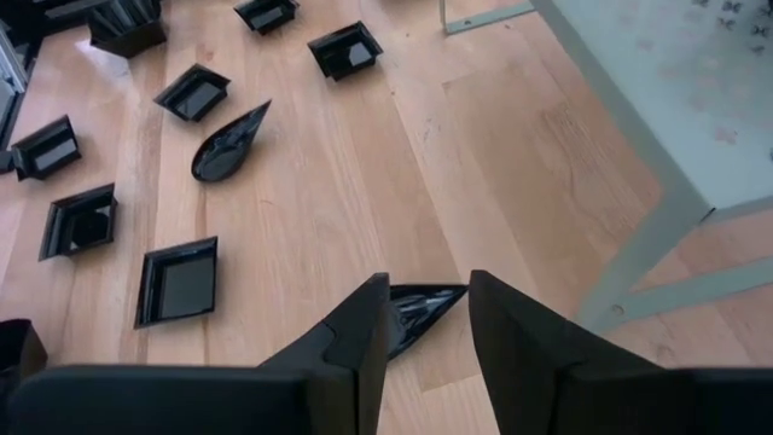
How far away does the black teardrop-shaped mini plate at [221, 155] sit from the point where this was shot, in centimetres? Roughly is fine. 35 centimetres
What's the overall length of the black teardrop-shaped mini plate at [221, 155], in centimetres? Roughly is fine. 9 centimetres
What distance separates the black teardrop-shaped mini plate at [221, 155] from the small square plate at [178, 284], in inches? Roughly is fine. 5 inches
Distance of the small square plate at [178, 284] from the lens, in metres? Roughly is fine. 0.30 metres
